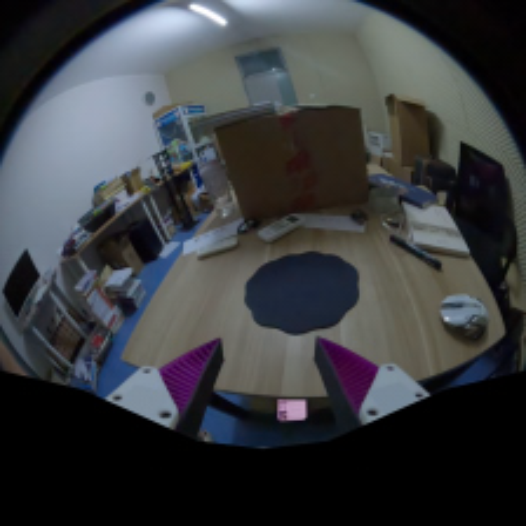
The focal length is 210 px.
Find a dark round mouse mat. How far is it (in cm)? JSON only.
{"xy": [304, 290], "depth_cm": 36.9}
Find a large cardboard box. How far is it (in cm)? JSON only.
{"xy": [292, 160], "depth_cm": 51.8}
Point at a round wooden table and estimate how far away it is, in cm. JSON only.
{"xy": [212, 318], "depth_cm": 36.8}
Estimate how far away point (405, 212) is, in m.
0.466
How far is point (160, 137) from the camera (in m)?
2.846
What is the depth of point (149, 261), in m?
2.143
